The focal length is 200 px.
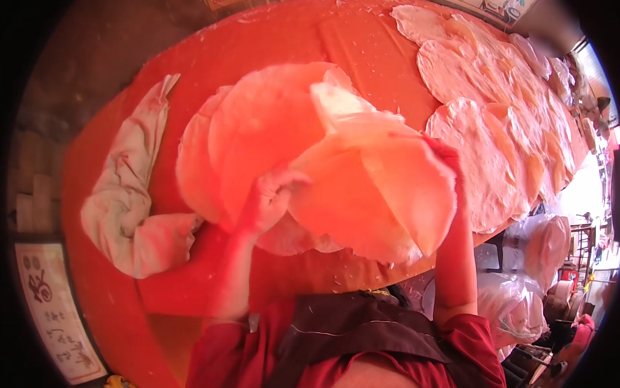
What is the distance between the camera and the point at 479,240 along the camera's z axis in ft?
1.226

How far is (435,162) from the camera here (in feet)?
0.729

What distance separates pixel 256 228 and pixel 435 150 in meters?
0.268

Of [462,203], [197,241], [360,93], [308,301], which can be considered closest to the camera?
[462,203]

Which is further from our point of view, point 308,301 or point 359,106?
point 359,106

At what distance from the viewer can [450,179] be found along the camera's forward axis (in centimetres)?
21.7

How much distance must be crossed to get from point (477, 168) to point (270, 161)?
1.683 ft

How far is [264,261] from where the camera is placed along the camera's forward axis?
399 millimetres

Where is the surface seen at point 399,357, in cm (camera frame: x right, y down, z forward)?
(9.1, 17.0, 14.5)

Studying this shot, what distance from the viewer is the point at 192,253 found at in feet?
1.264

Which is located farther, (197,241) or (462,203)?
(197,241)

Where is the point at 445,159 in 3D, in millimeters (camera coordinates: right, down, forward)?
(187, -48, 234)

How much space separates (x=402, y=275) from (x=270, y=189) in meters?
0.333

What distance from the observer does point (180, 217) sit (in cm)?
35.7

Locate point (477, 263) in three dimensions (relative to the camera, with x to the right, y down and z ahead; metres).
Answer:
(1.188, 0.497, 1.014)

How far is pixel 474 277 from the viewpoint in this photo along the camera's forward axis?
0.225 metres

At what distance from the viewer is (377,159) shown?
28.0 centimetres

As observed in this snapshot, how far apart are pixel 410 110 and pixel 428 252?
35.4 cm

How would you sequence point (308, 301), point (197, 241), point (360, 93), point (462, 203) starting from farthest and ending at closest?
point (360, 93), point (197, 241), point (308, 301), point (462, 203)

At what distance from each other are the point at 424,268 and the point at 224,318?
0.410m

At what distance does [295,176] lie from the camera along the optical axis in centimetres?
26.6

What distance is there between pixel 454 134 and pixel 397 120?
0.965 ft

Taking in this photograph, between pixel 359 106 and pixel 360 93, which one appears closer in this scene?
pixel 359 106
